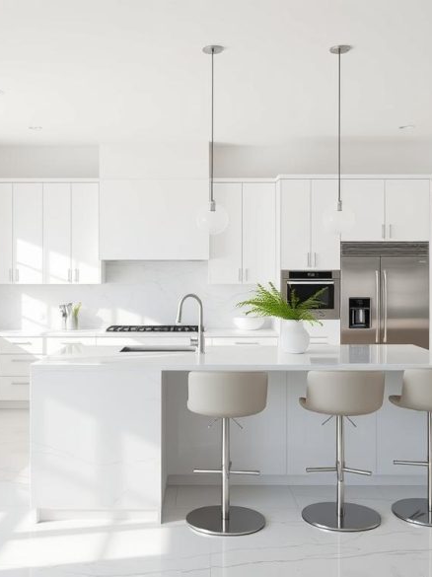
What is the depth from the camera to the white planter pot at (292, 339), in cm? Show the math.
Opposite edges: (294, 320), (294, 354)
Real size across the view ≈ 21.0 cm
Size in pixels = 354 − 320 = 34 px
Focal length ≈ 630 px
Depth = focal length × real size / size in pixels = 630 × 21.0 / 34 = 389.1 cm
